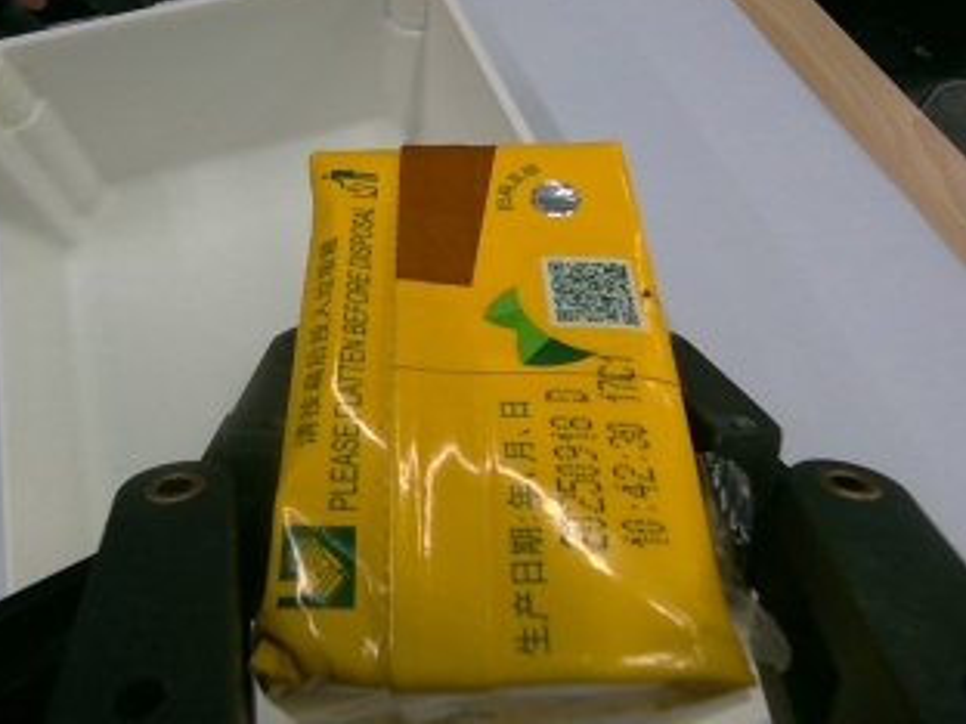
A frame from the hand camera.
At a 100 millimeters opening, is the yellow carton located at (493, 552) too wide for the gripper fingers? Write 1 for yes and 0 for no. 0
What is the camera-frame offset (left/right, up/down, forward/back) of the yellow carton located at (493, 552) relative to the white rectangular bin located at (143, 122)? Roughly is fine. Right 133 millimeters / down 120 millimeters / back 225 millimeters.
